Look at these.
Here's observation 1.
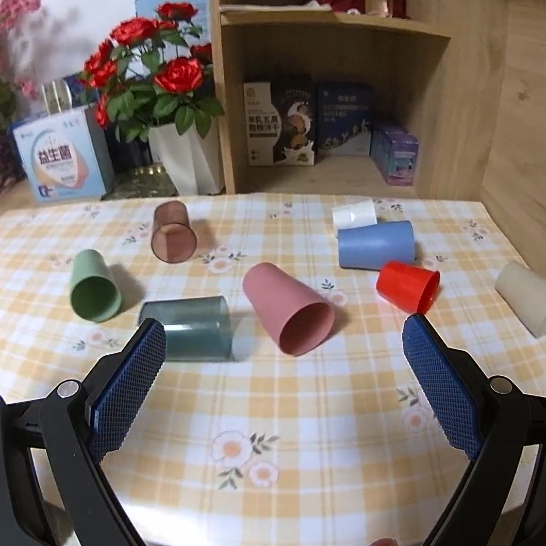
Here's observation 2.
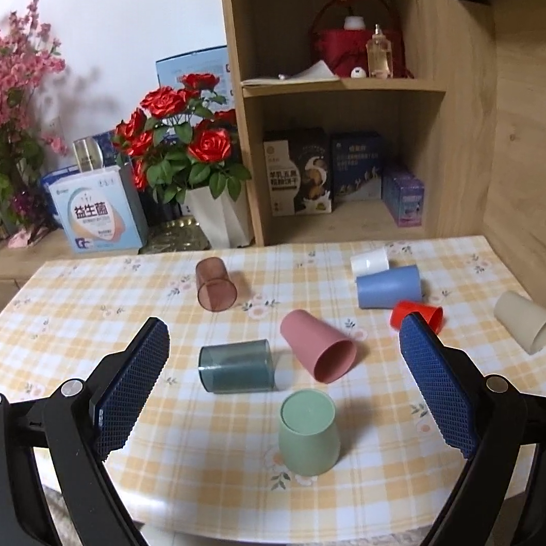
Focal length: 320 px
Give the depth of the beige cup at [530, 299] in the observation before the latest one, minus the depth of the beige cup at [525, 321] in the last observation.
-1.9 inches
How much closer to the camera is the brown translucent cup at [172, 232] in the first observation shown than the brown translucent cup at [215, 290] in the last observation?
3.4 inches
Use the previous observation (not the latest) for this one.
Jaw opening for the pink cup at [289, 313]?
2.6 inches
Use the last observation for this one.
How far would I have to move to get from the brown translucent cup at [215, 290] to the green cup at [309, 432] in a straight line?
12.9 inches
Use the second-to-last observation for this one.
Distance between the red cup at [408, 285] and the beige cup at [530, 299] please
7.1 inches
